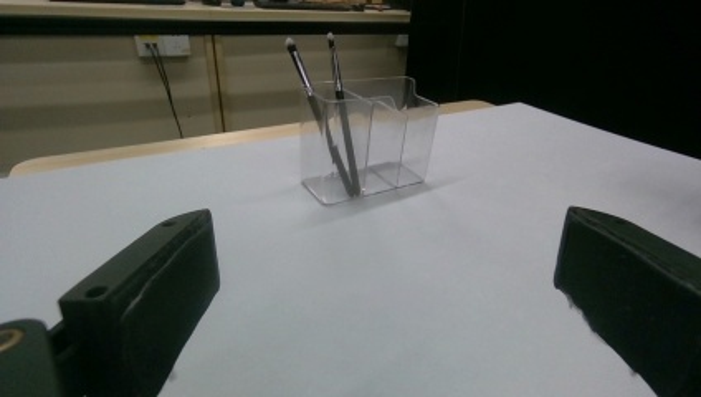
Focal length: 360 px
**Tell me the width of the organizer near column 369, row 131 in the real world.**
About 13.2 cm across.

